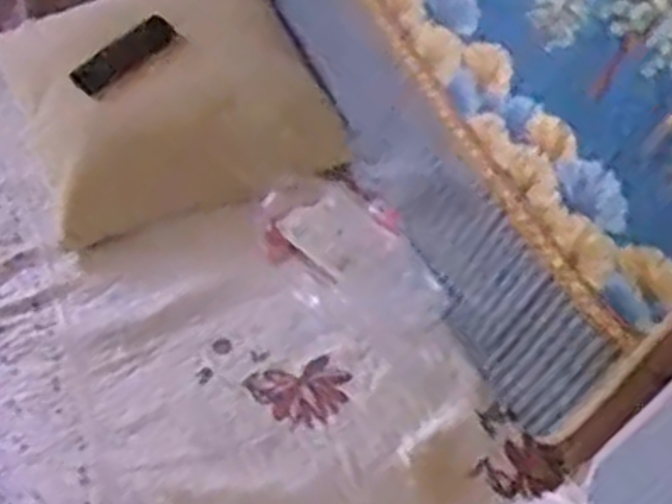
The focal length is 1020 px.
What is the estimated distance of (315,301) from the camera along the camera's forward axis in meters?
1.174

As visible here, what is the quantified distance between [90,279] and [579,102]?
1.846 feet

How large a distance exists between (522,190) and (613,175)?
98mm

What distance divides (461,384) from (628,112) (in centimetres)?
33.2

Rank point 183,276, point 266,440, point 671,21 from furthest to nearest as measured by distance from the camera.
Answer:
point 183,276 → point 266,440 → point 671,21

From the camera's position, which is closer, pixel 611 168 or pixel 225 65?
pixel 611 168

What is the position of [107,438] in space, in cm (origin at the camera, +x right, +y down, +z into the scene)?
(-24.2, 19.8, 105.0)

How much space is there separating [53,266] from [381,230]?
0.386 metres

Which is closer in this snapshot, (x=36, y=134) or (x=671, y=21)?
(x=671, y=21)

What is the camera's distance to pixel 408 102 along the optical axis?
4.044ft

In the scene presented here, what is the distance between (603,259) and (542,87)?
18.6cm

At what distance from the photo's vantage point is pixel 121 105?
1232 millimetres

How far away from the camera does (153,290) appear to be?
1155 mm

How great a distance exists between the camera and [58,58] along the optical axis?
1.303 meters

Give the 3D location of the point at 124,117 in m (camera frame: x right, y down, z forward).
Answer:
(-0.257, -0.162, 1.228)

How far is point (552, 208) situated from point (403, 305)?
20.8cm

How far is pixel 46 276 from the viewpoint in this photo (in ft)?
3.809

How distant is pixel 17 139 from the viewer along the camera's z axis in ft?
4.184

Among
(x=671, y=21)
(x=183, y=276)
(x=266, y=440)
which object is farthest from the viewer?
(x=183, y=276)

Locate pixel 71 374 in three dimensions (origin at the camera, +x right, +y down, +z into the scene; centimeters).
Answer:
(-29.1, 13.5, 109.2)

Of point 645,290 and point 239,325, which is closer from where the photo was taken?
point 645,290

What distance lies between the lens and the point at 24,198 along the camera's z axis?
1.226m

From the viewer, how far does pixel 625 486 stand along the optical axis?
3.341 feet
